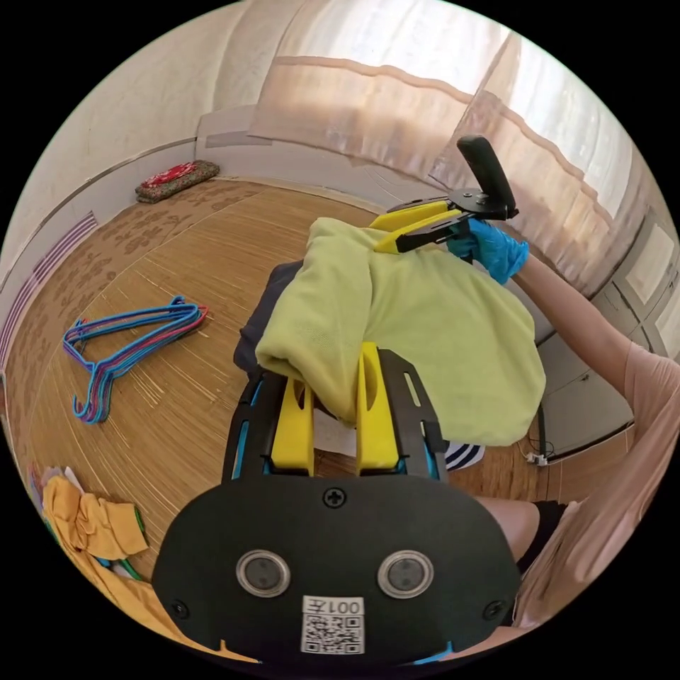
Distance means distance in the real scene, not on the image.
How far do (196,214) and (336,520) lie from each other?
1097 mm

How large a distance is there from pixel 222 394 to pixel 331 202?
1.01 m

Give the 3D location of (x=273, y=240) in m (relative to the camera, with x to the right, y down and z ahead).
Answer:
(-0.232, -0.344, 0.585)

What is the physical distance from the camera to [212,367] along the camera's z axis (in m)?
0.32

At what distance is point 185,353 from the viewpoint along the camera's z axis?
1.055ft

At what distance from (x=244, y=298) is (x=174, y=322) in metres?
0.17

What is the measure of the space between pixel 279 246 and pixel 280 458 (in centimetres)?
64.7

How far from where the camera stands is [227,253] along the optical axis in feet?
1.68

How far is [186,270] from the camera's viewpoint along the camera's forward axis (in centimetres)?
44.4

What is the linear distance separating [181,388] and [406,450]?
38.8cm

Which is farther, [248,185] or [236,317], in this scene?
[248,185]

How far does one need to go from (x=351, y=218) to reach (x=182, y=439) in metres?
0.96

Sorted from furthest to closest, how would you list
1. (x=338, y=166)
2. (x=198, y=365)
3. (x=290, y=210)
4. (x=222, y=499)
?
(x=338, y=166) → (x=290, y=210) → (x=198, y=365) → (x=222, y=499)

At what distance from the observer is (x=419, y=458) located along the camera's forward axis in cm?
6.2

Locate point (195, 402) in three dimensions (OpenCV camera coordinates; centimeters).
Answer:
(-25.7, 10.1, 27.9)

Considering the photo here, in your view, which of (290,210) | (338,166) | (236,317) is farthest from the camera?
(338,166)

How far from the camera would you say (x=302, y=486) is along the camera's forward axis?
4.9cm

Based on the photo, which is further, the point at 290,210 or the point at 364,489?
the point at 290,210

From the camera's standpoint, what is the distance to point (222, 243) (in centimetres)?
53.8

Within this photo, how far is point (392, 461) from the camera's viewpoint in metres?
0.06

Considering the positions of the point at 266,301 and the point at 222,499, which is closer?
the point at 222,499

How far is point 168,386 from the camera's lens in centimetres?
27.8

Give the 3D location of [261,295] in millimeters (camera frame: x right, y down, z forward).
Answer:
(-198, -118, 445)
